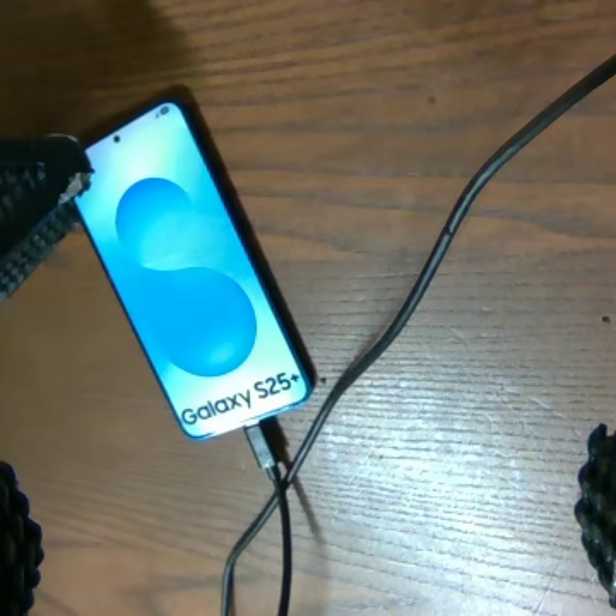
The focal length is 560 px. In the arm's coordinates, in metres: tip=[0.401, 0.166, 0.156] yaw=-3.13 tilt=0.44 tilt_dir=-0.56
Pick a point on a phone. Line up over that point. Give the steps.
Phone: pixel (161, 211)
Going straight down, the gripper lands at: (426, 317)
Gap right in the image ~ -0.125 m
Gap up in the image ~ 0.044 m
Image right, in the arm's axes = (cos(yaw), sin(yaw)) = (cos(-3.13), sin(-3.13)) = (-1.000, -0.012)
Image up, in the arm's axes = (-sin(yaw), cos(yaw)) = (0.012, -1.000)
Move = gap right * image right + gap up * image up = -0.125 * (-1.000, -0.012) + 0.044 * (0.012, -1.000) = (0.126, -0.042) m
New position = tip + move = (0.401, 0.166) + (0.126, -0.042) = (0.527, 0.124) m
Distance to move = sqrt(0.126**2 + (-0.042)**2) = 0.133 m
Lined up already (within 0.02 m)? 0.133 >= 0.02, so no
